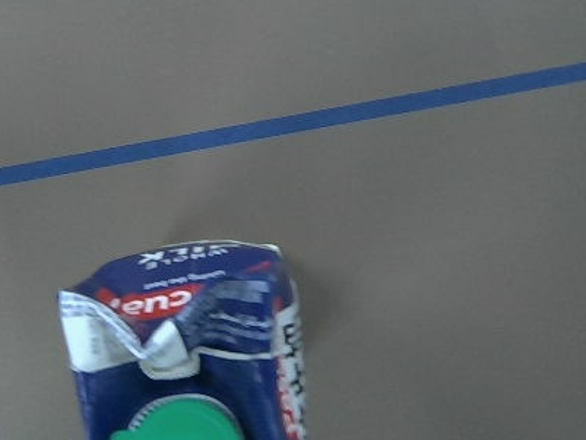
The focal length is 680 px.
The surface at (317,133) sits 0.383 m from the camera.
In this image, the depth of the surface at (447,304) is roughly 0.387 m.
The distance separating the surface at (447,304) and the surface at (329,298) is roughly 0.065 m.
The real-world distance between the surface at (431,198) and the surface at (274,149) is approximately 0.092 m.
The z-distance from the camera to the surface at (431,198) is 0.387 m.
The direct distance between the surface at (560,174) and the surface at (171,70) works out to 0.225 m.
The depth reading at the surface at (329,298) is 0.382 m.
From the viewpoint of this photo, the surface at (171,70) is 0.378 m away.
